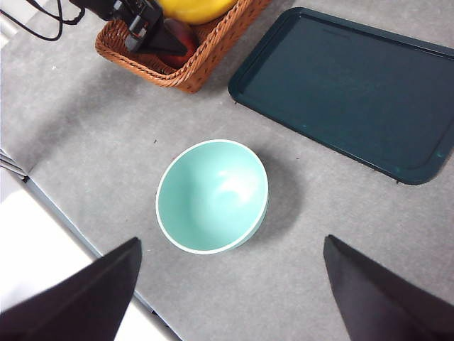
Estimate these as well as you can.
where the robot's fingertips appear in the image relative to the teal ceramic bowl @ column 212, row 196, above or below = below
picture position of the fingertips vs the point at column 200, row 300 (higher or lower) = higher
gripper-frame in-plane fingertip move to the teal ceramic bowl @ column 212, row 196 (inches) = left: 1.0, down: 3.7
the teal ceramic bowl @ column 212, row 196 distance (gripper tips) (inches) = 10.1
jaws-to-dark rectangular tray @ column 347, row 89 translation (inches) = right: 5.3, up: 0.9, forward: 11.1
